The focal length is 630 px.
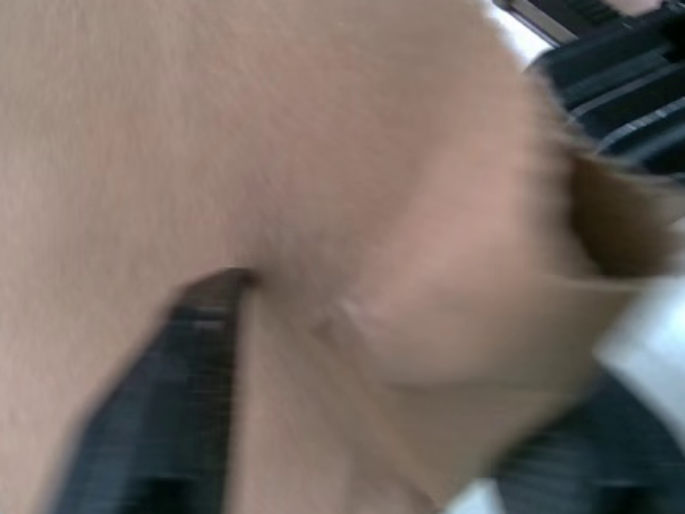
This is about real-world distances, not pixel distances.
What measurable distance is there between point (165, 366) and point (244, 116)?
1.43 inches

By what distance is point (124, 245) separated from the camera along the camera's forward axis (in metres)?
0.11

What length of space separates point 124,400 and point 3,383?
0.08 m

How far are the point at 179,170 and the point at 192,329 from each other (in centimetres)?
3.2

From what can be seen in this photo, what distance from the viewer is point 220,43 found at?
0.09 metres

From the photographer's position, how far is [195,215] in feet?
0.33

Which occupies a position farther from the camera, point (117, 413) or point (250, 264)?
point (250, 264)

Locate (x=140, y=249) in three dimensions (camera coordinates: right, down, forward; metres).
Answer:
(-0.036, -0.001, 0.109)

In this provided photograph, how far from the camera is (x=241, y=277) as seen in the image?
0.08m

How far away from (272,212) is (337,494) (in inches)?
1.79

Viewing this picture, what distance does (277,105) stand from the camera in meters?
0.08

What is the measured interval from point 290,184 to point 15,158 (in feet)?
0.22

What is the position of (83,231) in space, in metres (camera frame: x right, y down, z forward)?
(-0.049, -0.005, 0.115)

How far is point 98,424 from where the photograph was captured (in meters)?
0.07

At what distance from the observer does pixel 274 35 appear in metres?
0.08

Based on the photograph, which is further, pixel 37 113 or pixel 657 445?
pixel 37 113

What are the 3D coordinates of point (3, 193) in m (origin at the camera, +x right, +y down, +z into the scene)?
(-0.069, -0.013, 0.122)

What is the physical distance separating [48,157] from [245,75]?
2.00 inches

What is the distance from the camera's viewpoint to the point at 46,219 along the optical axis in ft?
0.39

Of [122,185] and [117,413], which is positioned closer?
[117,413]

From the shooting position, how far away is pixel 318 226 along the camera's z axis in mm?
83
